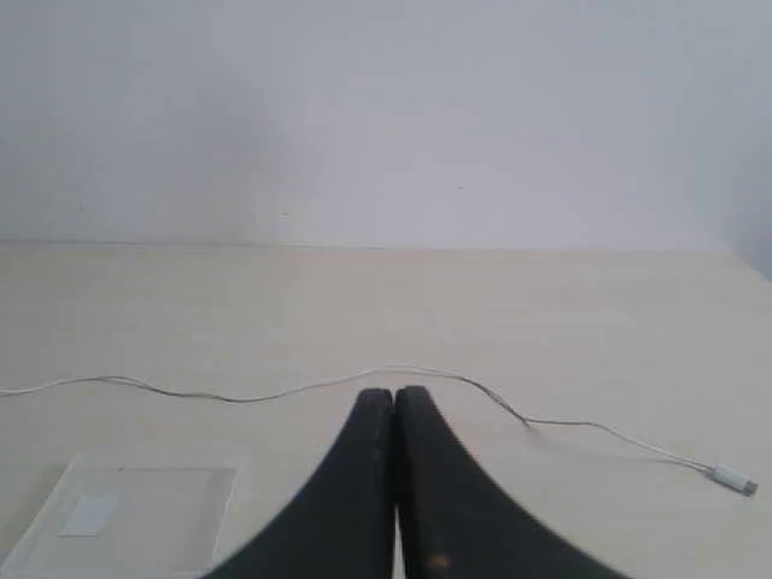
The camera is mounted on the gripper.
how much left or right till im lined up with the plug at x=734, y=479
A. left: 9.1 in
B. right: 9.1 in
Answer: B
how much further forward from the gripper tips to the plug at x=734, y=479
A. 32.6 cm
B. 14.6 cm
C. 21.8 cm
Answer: C
